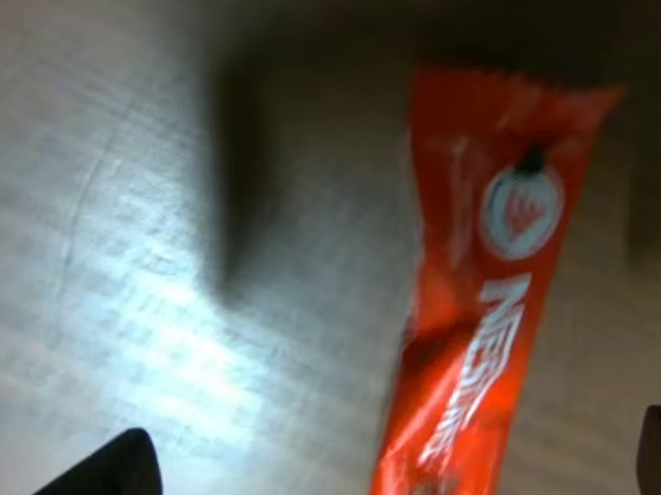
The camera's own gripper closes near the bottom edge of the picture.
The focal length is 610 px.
Is the target, the red stick sachet seen at (474, 329), left or right of where the fingers are? Answer: Right.
If the hand keeps moving straight where it points, how far until the fingertips are level with the red stick sachet seen at (474, 329)? Answer: 2.0 centimetres.
For the hand to aim right at the red stick sachet seen at (474, 329), up or down according to its camera? Answer: Up.
